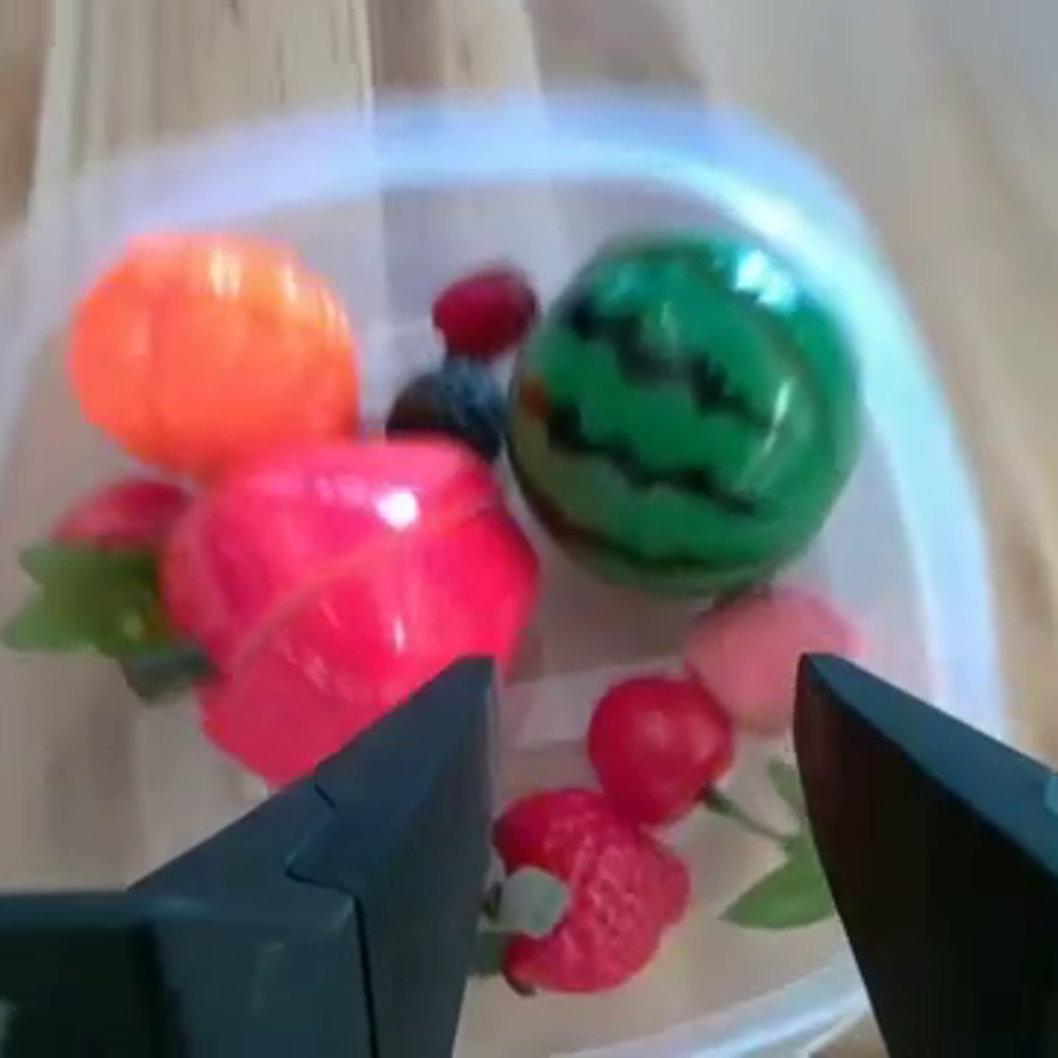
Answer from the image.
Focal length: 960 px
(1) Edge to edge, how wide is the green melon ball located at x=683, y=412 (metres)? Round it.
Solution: 0.05 m
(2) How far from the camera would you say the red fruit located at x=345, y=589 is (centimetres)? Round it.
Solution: 14 cm
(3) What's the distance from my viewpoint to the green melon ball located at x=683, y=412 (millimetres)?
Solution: 139 mm
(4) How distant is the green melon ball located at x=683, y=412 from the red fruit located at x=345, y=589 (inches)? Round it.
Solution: 2 in
